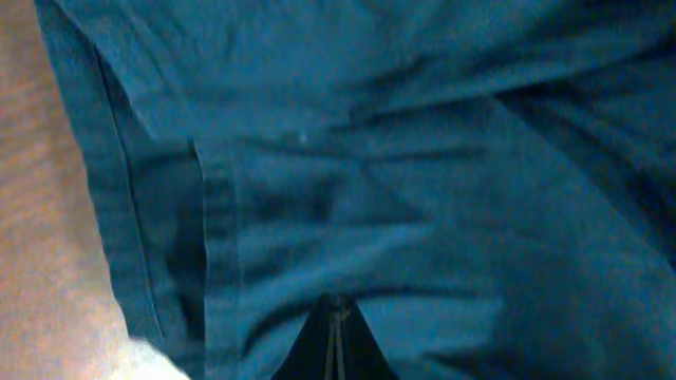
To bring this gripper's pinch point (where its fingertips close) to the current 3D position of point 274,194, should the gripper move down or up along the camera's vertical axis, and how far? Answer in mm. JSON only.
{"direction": "up", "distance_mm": 32}

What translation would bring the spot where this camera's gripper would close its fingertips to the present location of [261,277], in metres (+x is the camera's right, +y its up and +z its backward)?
(-0.032, -0.003, -0.051)

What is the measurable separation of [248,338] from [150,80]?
0.368 ft

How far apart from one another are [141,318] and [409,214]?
12.7 centimetres

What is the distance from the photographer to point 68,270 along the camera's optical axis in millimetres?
148

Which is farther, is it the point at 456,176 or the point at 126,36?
the point at 456,176

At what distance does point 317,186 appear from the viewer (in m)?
0.14

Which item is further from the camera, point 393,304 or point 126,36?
point 393,304

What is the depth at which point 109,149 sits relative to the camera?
0.14m

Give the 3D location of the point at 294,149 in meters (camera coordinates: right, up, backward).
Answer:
(-0.018, 0.017, -0.139)

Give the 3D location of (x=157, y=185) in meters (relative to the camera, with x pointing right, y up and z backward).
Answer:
(-0.077, 0.002, -0.144)

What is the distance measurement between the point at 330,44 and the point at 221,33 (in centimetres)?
3.9

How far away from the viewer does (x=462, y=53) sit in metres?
0.13

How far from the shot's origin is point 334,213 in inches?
5.66

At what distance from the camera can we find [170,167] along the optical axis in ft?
0.47

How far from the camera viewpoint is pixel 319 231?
144mm

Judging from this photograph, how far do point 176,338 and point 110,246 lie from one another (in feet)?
0.17

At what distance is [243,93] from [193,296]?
0.09 metres

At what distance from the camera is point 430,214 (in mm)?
147

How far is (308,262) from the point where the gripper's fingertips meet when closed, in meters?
0.05

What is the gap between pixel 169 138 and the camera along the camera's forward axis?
12.8cm

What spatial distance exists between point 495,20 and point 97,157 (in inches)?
6.42

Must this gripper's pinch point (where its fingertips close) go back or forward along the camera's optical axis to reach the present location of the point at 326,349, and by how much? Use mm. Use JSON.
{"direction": "back", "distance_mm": 30}

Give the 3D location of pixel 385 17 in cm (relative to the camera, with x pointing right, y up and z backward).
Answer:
(1.7, 6.4, -12.6)
